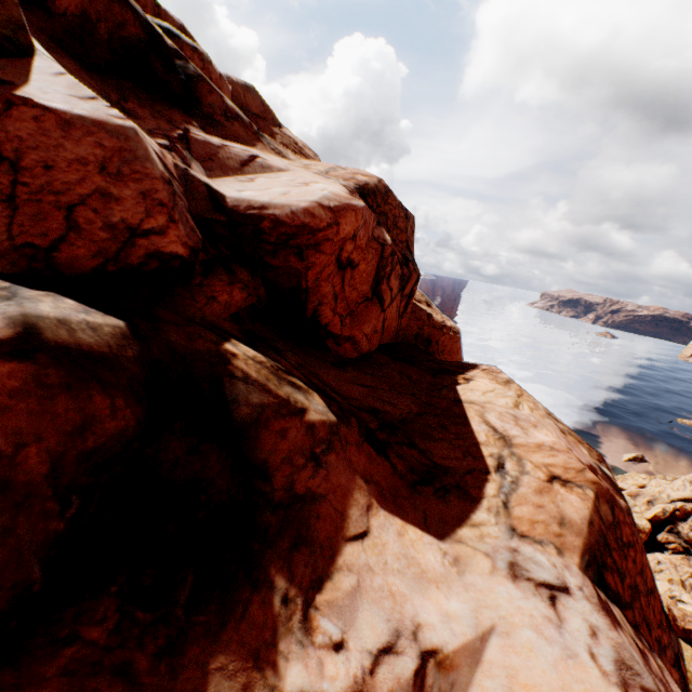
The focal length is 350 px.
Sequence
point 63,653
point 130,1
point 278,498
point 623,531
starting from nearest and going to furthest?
point 63,653 < point 278,498 < point 623,531 < point 130,1

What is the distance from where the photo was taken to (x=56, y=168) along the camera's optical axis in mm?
7207

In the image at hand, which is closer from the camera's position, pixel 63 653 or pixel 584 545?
pixel 63 653

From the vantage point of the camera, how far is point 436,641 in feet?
19.4

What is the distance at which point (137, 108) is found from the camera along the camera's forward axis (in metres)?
11.5

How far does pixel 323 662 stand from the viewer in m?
5.29

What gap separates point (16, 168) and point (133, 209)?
2.05 metres

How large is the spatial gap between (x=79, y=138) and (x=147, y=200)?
167 centimetres

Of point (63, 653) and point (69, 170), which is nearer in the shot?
point (63, 653)

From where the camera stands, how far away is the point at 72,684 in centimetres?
415

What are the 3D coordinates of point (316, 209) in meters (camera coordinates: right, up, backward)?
(-0.89, 4.08, -10.33)

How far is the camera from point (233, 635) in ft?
16.4

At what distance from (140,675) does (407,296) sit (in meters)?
16.4

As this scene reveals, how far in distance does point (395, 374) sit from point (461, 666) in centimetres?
848

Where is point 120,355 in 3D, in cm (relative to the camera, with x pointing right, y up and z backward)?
(-367, -15, -562)

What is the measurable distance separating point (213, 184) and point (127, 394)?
316 inches

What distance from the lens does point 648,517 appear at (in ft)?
94.2

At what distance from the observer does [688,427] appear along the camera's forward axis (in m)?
58.5

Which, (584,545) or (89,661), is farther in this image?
(584,545)

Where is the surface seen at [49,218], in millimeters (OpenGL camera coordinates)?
(-6115, 2618, -7129)

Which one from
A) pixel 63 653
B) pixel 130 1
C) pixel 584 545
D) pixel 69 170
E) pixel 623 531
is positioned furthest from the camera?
pixel 130 1

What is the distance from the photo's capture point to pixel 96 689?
13.8 ft

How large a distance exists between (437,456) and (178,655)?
7.05 meters
